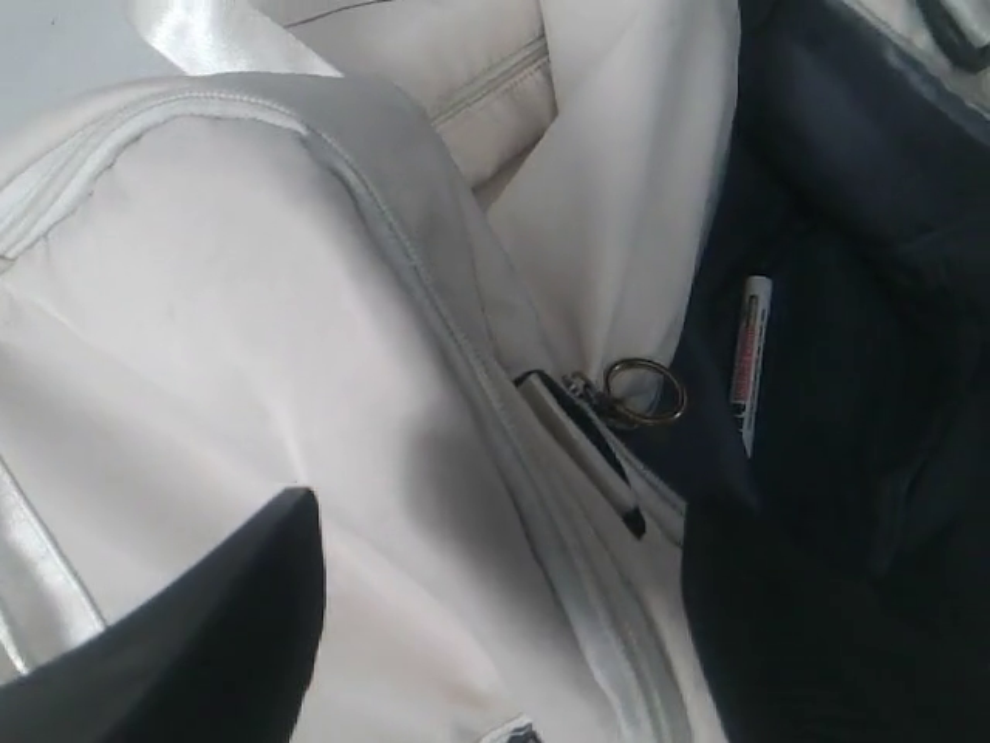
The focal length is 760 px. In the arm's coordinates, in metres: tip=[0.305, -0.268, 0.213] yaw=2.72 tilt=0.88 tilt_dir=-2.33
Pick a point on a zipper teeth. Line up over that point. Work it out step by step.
Zipper teeth: at (503, 73)
Spot straight below the gripper: (300, 637)
Offset right in the picture ≈ 0.060 m
Offset up in the picture ≈ 0.247 m
Picture right, in the arm's axes = (cos(yaw), sin(yaw)) = (cos(2.72), sin(2.72)) = (-0.912, 0.409)
Picture up, in the arm's axes = (-sin(yaw), cos(yaw)) = (-0.409, -0.912)
Move = offset right × picture right + offset up × picture up = 0.060 × (-0.912, 0.409) + 0.247 × (-0.409, -0.912) = (-0.156, -0.201) m
Goal = tip + move = (0.305, -0.268) + (-0.156, -0.201) = (0.149, -0.469) m
Distance to move = √((-0.156)² + (-0.201)²) = 0.254 m
Lined up before the move (within 0.02 m)? 0.254 ≥ 0.02, so no
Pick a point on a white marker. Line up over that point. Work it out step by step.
White marker: at (758, 294)
Spot straight below the gripper: (300, 637)
Offset right in the picture ≈ 0.216 m
Offset up in the picture ≈ 0.173 m
Picture right, in the arm's axes = (cos(yaw), sin(yaw)) = (cos(2.72), sin(2.72)) = (-0.912, 0.409)
Picture up, in the arm's axes = (-sin(yaw), cos(yaw)) = (-0.409, -0.912)
Move = offset right × picture right + offset up × picture up = 0.216 × (-0.912, 0.409) + 0.173 × (-0.409, -0.912) = (-0.268, -0.069) m
Goal = tip + move = (0.305, -0.268) + (-0.268, -0.069) = (0.037, -0.337) m
Distance to move = √((-0.268)² + (-0.069)²) = 0.277 m
Lined up before the move (within 0.02 m)? 0.277 ≥ 0.02, so no
